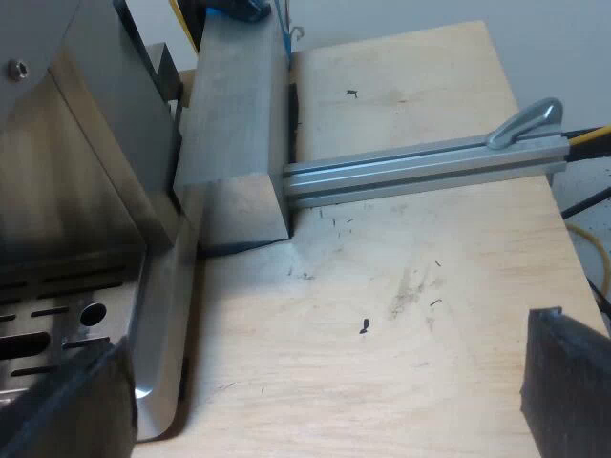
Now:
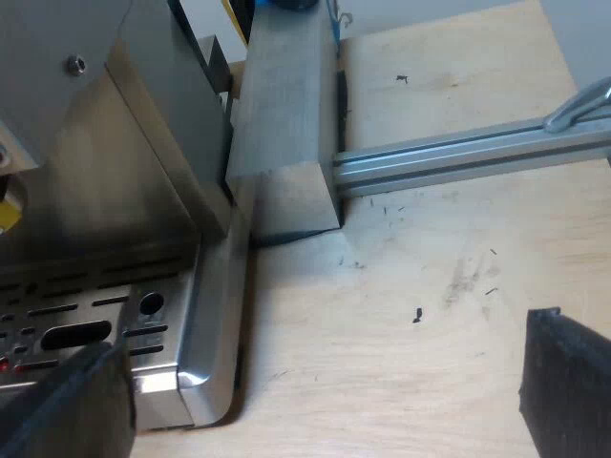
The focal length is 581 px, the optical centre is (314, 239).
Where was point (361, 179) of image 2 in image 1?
[311, 191]
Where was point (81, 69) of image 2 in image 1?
[23, 74]
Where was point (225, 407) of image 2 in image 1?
[169, 421]
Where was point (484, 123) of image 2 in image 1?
[430, 139]
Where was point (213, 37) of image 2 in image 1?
[163, 45]
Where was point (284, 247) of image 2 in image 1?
[232, 257]
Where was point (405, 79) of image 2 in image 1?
[354, 94]
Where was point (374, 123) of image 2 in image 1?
[325, 136]
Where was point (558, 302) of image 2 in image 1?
[498, 314]
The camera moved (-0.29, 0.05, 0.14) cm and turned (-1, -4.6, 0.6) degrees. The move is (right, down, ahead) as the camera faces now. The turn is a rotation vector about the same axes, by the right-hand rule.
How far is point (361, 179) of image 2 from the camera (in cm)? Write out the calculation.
In image 1: (311, 191)
Lens distortion: small
With the camera's turn undone = (311, 191) rotated by (1, 4.6, -0.6) degrees = (357, 180)
Parallax in x = 357 - 361 = -4 px, too small to triangulate
Estimated depth ≈ 50.6 cm
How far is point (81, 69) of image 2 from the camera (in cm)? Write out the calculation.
In image 1: (23, 74)
Lens distortion: small
With the camera's turn undone = (23, 74) rotated by (1, 4.6, -0.6) degrees = (76, 72)
Parallax in x = 76 - 81 = -5 px, too small to triangulate
Estimated depth ≈ 28.5 cm
